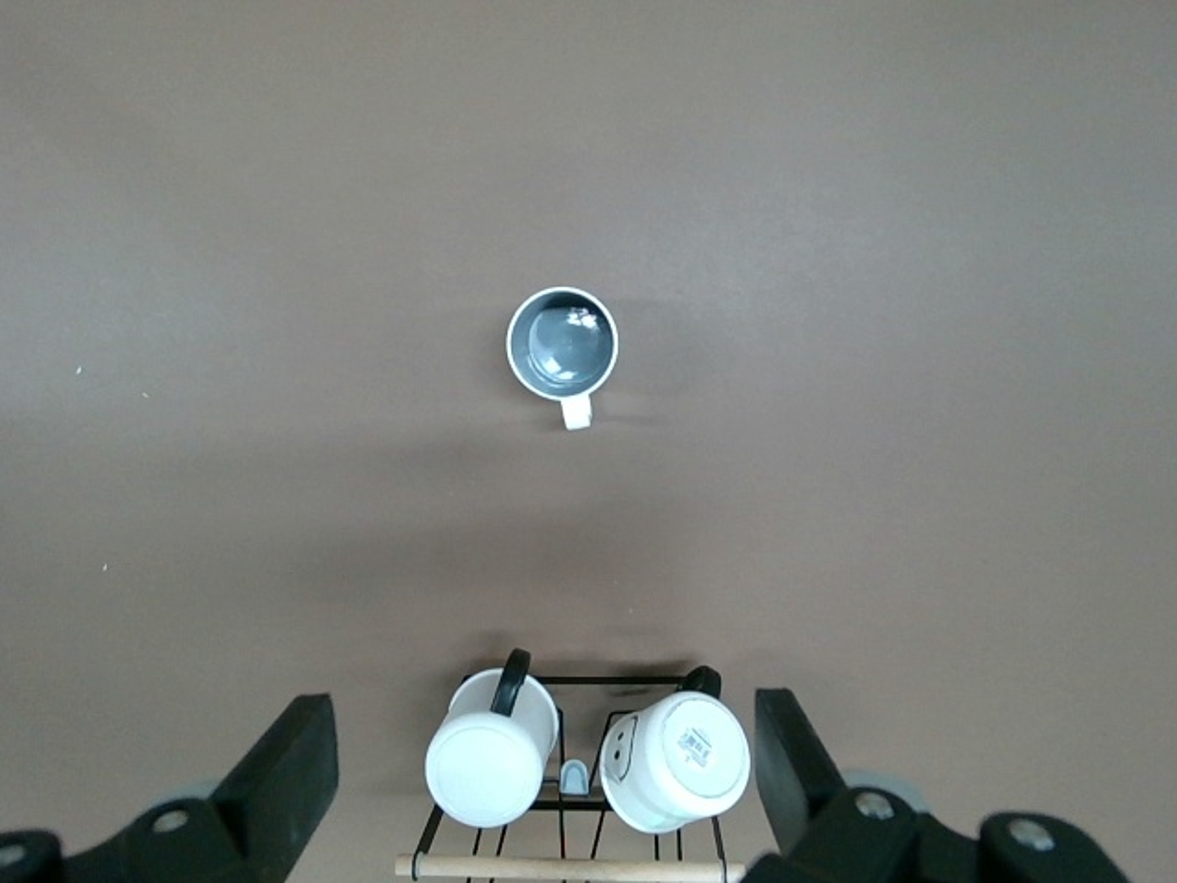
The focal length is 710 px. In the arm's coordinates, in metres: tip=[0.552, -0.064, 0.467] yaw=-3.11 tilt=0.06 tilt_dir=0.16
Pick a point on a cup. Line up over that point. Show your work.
Cup: pixel (491, 745)
Going straight down, the gripper lands at: (608, 446)
Gap right in the picture: about -0.081 m
Gap up in the picture: about -0.199 m
Picture right, in the arm's axes = (cos(yaw), sin(yaw)) = (cos(-3.11), sin(-3.11)) = (-1.000, -0.032)
Picture up, in the arm's axes = (-sin(yaw), cos(yaw)) = (0.032, -1.000)
Move = gap right * picture right + gap up * picture up = -0.081 * (-1.000, -0.032) + (-0.199) * (0.032, -1.000) = (0.075, 0.202) m
Goal = tip + move = (0.552, -0.064) + (0.075, 0.202) = (0.627, 0.138) m
Length of the move = sqrt(0.075^2 + 0.202^2) = 0.215 m
Lined up already (within 0.02 m)? 0.215 >= 0.02, so no
